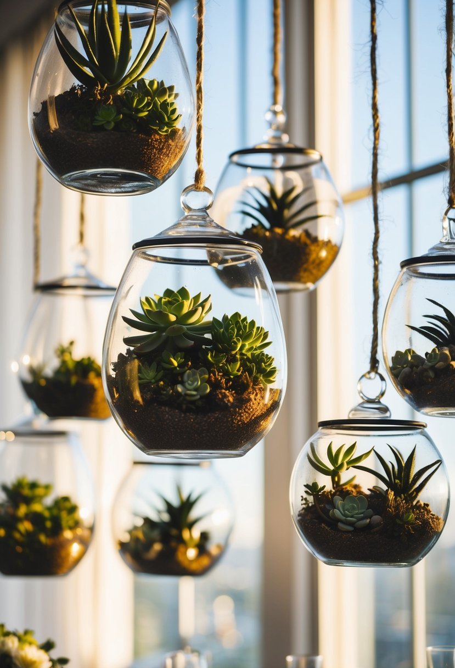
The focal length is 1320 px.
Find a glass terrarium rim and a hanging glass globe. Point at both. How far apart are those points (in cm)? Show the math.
Glass terrarium rim: pixel (197, 243), depth ≈ 121.9 cm
Hanging glass globe: pixel (195, 343), depth ≈ 119.1 cm
Difference across the image ≈ 9.2 cm
Depth difference = 121.9 − 119.1 = 2.8 cm
Total distance = √(difference across the image² + depth difference²) = √(9.2² + 2.8²) = 9.6 cm
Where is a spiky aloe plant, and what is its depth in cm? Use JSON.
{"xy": [279, 207], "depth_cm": 160.5}
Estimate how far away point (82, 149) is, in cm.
129.6
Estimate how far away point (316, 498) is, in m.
1.304
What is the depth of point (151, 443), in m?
1.236
